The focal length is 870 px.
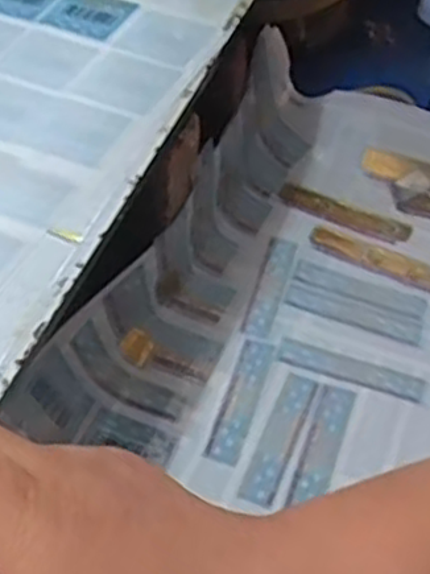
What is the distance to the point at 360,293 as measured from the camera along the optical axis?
1.820 feet

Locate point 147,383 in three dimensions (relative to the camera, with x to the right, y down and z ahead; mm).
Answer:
(-39, 55, 502)

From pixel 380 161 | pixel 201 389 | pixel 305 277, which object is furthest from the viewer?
pixel 380 161

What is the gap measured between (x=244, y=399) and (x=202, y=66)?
189 mm

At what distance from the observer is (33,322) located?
367 mm

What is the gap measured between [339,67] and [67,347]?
1.183ft

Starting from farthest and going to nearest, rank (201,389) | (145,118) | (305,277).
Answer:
1. (305,277)
2. (201,389)
3. (145,118)

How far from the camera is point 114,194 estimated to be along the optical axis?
16.39 inches

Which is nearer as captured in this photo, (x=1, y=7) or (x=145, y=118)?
(x=145, y=118)

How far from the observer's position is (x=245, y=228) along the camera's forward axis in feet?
1.934

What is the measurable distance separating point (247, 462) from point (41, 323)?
15.5 cm

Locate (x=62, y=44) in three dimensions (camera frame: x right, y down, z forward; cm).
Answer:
(-8.9, -14.2, 50.0)

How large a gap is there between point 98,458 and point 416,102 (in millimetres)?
490

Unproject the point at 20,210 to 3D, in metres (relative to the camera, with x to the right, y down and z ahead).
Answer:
(-0.092, -0.036, 0.409)

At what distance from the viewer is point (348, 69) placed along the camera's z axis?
2.317 feet

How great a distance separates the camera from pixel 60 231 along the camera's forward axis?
1.315 ft

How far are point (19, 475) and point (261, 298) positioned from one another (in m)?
0.325

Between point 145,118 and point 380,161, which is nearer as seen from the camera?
point 145,118

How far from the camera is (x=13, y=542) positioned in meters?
0.225

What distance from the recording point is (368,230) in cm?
58.7

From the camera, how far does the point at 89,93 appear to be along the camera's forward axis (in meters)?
0.470

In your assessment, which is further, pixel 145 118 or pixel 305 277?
pixel 305 277
